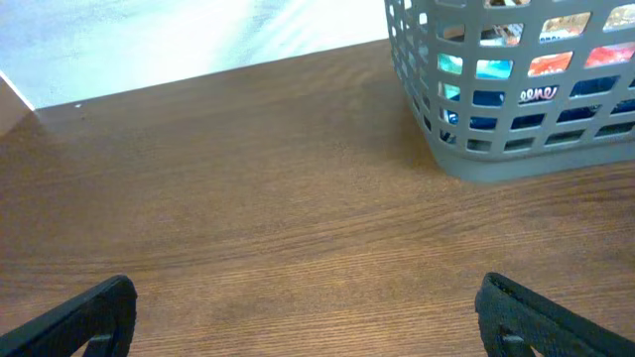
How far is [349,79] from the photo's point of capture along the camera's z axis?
0.479m

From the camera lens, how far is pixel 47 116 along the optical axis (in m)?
0.584

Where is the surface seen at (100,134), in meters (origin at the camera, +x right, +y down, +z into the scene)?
(-0.338, -0.070, 0.495)

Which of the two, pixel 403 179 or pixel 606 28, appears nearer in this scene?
pixel 606 28

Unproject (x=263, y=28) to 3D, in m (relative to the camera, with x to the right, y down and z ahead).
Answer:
(-0.094, -0.258, 0.547)

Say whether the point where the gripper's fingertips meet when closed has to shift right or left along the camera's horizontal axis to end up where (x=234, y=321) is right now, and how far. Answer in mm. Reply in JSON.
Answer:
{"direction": "left", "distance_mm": 61}

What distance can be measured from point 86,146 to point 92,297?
50.5cm

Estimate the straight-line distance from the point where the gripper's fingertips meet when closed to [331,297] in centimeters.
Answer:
15.3

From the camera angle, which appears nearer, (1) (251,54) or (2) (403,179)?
(2) (403,179)

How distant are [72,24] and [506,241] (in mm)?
686

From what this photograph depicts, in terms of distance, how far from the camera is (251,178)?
0.355 meters

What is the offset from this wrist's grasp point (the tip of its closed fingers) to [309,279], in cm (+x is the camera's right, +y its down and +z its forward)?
(-0.7, 4.5, 15.8)

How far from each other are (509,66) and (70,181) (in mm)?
497

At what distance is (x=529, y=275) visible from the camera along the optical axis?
22.4cm

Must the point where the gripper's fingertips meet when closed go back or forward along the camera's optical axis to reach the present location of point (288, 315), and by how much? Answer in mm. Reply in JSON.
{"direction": "forward", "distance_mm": 139}

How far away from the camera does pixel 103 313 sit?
7.5 centimetres

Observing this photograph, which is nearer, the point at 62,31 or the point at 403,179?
the point at 403,179

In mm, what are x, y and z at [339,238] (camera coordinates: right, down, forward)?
(18, 51, 276)

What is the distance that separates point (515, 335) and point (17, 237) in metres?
0.469

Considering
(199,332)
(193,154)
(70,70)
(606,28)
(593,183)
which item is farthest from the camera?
(70,70)

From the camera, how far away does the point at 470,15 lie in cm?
18.9

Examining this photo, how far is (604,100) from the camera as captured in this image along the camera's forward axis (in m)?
0.224

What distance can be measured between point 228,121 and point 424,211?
30.0 centimetres

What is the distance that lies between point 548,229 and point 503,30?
0.503 feet

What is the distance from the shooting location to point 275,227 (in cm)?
29.8

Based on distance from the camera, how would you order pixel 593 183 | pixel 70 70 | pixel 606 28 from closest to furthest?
pixel 606 28, pixel 593 183, pixel 70 70

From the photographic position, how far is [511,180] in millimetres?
288
